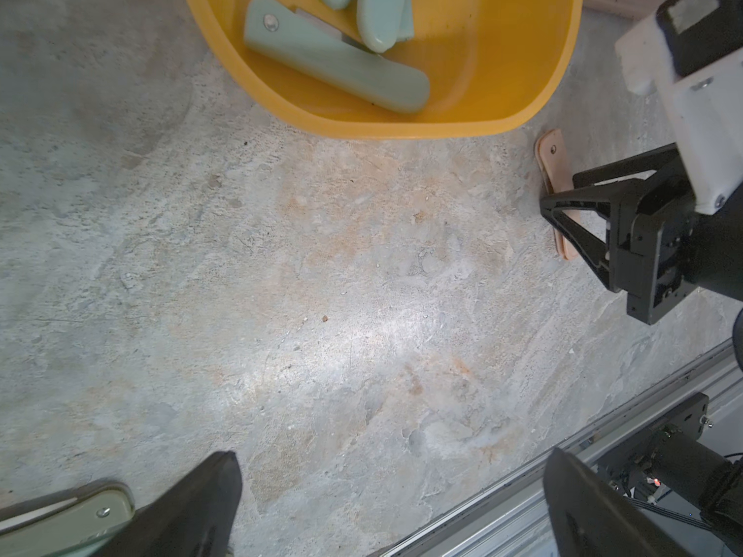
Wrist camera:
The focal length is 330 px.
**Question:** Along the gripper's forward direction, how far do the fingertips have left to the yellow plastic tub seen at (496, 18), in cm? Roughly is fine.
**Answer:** 16 centimeters

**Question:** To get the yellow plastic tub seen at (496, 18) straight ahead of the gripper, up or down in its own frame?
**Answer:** up

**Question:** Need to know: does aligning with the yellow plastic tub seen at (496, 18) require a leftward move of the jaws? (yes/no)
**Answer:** no

